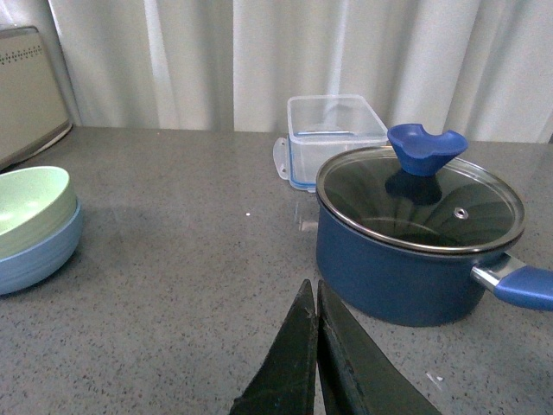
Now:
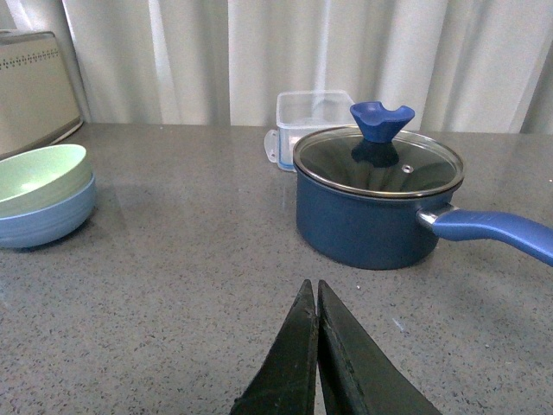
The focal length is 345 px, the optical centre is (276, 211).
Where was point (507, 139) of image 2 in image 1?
[537, 151]
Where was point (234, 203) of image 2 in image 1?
[242, 232]
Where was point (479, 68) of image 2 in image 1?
[509, 72]
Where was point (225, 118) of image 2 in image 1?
[229, 122]
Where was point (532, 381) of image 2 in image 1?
out of view
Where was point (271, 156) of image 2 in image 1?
[282, 171]
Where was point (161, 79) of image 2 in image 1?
[158, 80]
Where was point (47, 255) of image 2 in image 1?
[23, 303]
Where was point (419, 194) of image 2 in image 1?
[476, 250]
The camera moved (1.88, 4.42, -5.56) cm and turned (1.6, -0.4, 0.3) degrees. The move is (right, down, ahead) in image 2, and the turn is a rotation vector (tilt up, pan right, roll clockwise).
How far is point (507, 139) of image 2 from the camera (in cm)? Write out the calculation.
Match in image 1: (537, 151)
Lens distortion: small
Without the rotation = (537, 151) rotated by (-1.6, 0.4, -0.3) degrees = (539, 159)
Shift in x = 539 − 507 = 32 px
Pixels from centre = 539 − 276 = 263 px
Depth = (focal length × move right − pixels from centre × move ahead) ÷ shift = (345 × 1.88 − 263 × (-5.56)) ÷ 32 = (648.6 − (-1462.28)) ÷ 32 = 2110.88 ÷ 32 = 66.0 cm
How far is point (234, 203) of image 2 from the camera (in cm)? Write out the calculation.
Match in image 1: (242, 232)
Lens distortion: small
Without the rotation = (242, 232) rotated by (-1.6, 0.4, -0.3) degrees = (244, 242)
Shift in y = 242 − 203 = 39 px
Pixels from centre = 242 − 211 = 31 px
Depth = (focal length × move down − pixels from centre × move ahead) ÷ shift = (345 × 4.42 − 31 × (-5.56)) ÷ 39 = (1524.9 − (-172.36)) ÷ 39 = 1697.26 ÷ 39 = 43.5 cm
